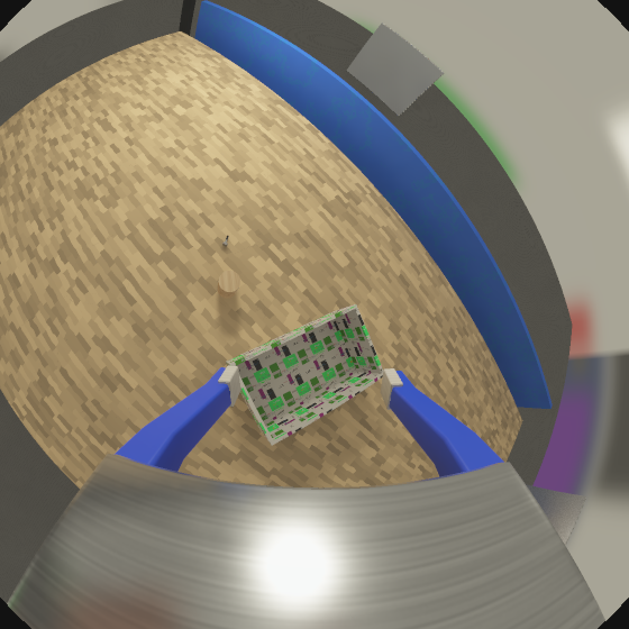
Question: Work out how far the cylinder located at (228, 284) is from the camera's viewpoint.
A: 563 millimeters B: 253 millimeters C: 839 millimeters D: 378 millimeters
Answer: D

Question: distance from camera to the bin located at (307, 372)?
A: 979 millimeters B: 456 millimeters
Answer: B

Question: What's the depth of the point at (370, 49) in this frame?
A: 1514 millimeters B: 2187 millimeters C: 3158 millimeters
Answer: A

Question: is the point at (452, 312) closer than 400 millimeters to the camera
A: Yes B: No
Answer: B

